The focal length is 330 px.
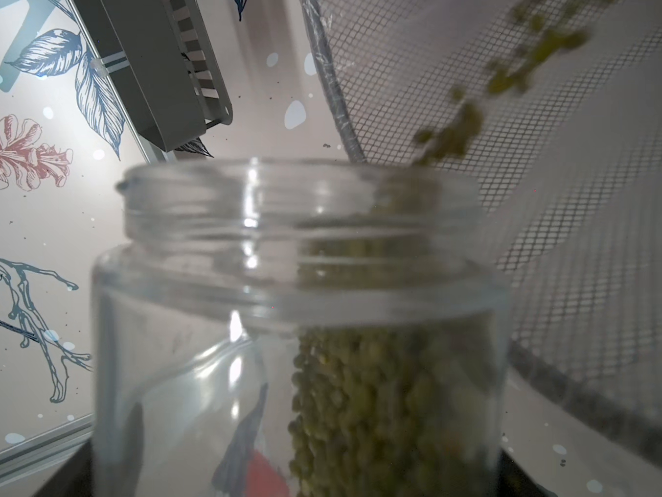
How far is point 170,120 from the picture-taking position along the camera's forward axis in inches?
8.71

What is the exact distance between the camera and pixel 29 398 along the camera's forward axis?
1.567ft

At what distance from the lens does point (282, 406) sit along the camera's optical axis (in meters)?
0.075

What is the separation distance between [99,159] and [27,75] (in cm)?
10.5

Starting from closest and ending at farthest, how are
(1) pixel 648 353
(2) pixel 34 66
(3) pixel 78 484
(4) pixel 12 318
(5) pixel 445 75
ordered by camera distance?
(3) pixel 78 484
(1) pixel 648 353
(5) pixel 445 75
(2) pixel 34 66
(4) pixel 12 318

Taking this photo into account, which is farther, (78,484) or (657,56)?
(657,56)

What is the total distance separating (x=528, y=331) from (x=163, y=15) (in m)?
0.253

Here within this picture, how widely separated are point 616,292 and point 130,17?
0.268 m

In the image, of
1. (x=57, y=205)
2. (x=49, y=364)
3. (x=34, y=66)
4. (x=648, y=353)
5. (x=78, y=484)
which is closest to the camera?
(x=78, y=484)

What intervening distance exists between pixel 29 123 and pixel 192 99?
0.255m

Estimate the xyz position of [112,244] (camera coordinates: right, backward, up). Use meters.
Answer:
(-0.305, -0.415, 0.005)

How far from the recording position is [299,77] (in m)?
0.406

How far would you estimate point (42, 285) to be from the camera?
15.94 inches

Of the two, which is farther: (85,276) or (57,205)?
(85,276)

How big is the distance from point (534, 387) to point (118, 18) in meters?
0.265

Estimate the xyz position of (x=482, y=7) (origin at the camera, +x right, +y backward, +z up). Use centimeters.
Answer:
(7.8, -18.4, 11.9)

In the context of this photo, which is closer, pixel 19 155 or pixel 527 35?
pixel 527 35

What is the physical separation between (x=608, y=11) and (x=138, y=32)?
0.268 meters

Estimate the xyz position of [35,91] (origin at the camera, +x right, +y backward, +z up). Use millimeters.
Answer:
(-323, -304, 161)

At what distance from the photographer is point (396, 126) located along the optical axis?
18.1cm

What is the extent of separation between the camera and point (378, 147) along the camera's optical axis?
0.592 ft

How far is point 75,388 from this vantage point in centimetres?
50.0

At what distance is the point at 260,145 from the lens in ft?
1.405
